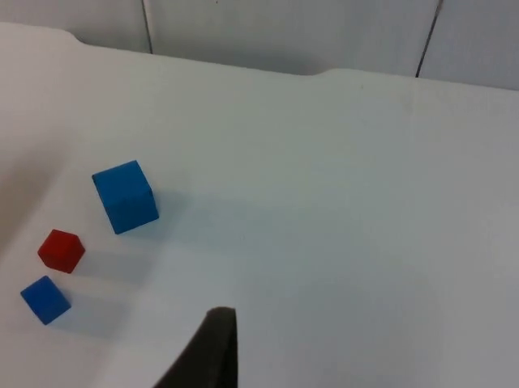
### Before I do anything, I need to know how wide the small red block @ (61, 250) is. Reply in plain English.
It measures about 39 mm.

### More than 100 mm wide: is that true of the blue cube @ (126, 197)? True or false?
false

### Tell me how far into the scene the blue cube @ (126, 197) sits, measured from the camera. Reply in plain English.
About 504 mm.

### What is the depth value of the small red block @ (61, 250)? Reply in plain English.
Its depth is about 488 mm.

